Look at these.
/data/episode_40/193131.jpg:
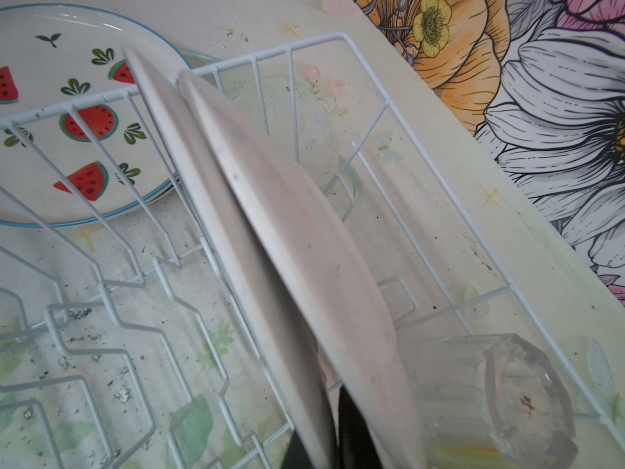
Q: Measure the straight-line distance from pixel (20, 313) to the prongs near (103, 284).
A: approx. 0.054 metres
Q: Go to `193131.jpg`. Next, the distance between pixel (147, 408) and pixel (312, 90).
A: approx. 0.339 metres
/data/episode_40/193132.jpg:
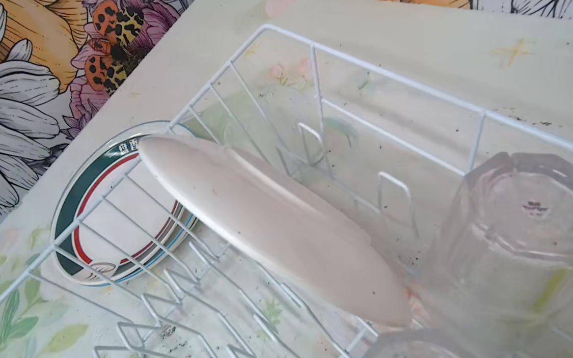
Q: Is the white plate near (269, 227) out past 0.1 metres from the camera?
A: yes
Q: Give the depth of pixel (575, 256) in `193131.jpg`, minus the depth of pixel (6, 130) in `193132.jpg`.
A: -0.222 metres
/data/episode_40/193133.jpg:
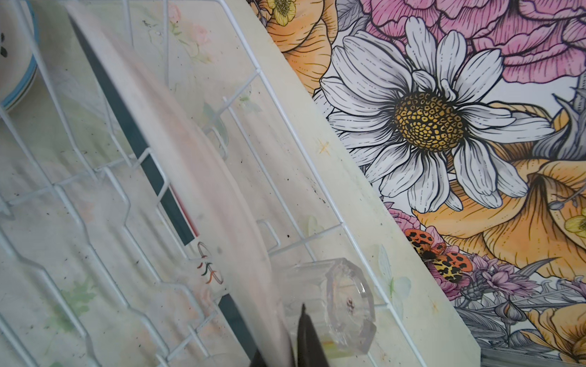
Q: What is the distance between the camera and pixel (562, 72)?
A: approx. 0.278 metres
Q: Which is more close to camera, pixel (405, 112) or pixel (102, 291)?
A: pixel (102, 291)
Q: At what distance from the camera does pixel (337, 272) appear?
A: approx. 0.188 metres
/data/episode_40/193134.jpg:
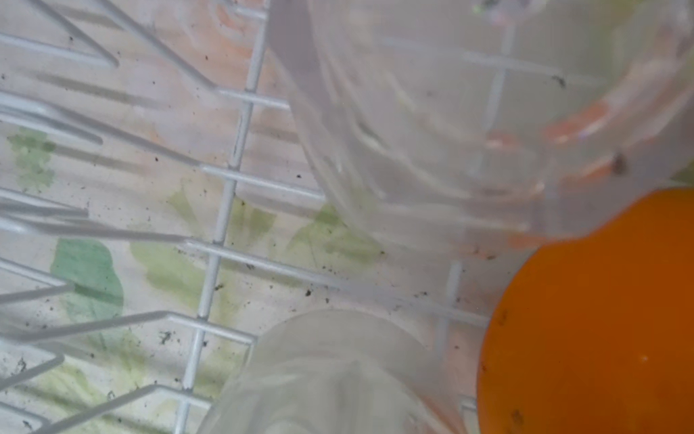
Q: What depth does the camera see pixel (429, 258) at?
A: approx. 0.174 metres
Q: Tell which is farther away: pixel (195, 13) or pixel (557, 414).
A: pixel (195, 13)
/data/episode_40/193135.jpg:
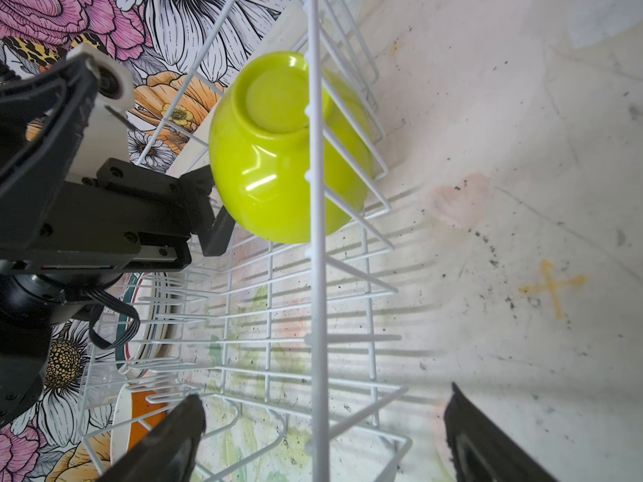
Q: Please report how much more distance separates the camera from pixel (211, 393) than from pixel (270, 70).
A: approx. 0.197 metres
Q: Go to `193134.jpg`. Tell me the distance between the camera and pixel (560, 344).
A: approx. 0.120 metres
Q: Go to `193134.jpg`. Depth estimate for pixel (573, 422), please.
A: approx. 0.111 metres
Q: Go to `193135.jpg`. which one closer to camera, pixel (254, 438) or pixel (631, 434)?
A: pixel (631, 434)
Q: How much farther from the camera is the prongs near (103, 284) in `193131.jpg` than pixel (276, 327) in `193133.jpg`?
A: 0.159 metres
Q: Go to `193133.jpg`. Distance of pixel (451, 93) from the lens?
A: approx. 0.338 metres
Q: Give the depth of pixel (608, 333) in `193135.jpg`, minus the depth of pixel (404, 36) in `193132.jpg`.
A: -0.319 metres
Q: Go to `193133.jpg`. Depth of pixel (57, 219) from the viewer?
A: approx. 0.179 metres
